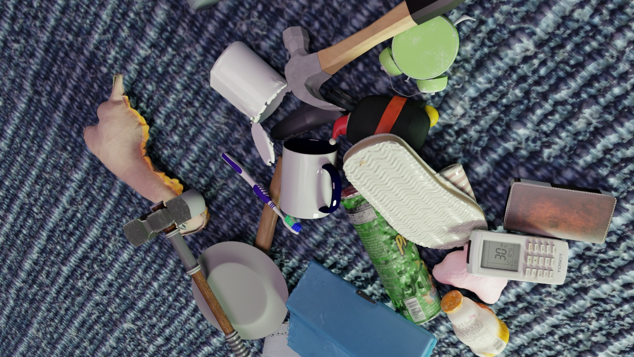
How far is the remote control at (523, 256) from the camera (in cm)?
60.3
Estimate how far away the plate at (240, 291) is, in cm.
75.9
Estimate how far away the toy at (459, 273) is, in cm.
64.2
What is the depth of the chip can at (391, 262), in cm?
66.4
